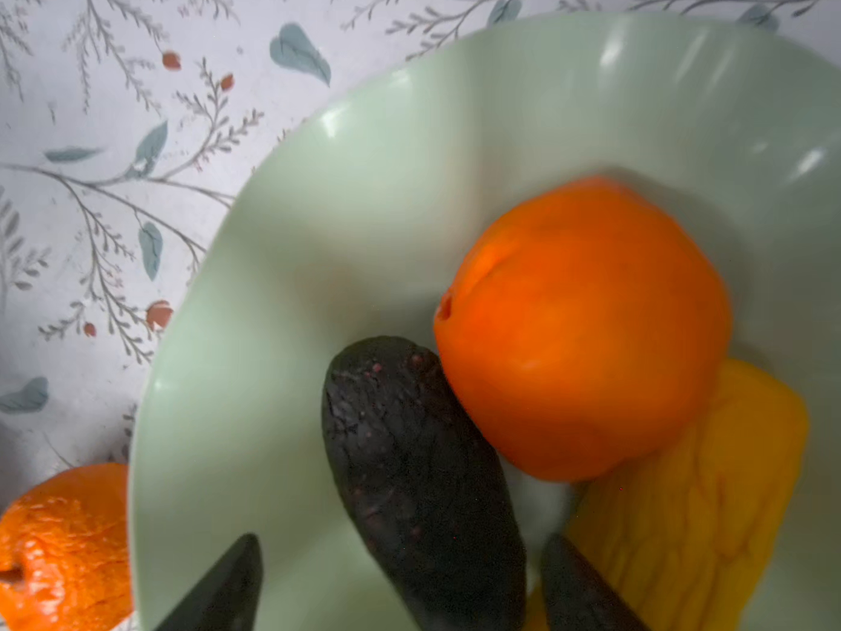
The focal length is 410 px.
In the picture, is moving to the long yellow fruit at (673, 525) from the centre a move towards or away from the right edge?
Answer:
towards
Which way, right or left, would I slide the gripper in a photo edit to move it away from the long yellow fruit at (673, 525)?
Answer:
left
